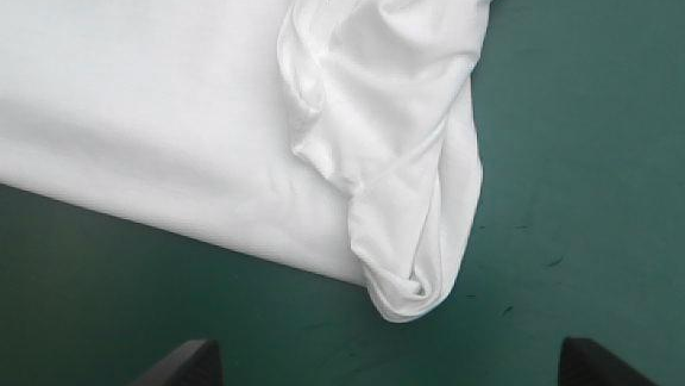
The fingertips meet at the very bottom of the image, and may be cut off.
How far left or right should I steer the arm to line up with the sleeve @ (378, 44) in centimeters? Digits only. Use signs: + is right.
-0.2
Along the gripper's forward direction, how far do the fingertips have left to the sleeve in centimeters? Digits only.
17.9
